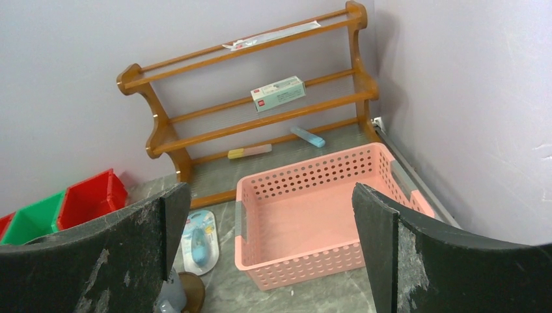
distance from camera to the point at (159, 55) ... 624 millimetres.
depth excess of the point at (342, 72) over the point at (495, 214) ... 265 millimetres.
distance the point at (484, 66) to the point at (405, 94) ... 240 millimetres.
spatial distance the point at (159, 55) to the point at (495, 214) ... 694 millimetres.
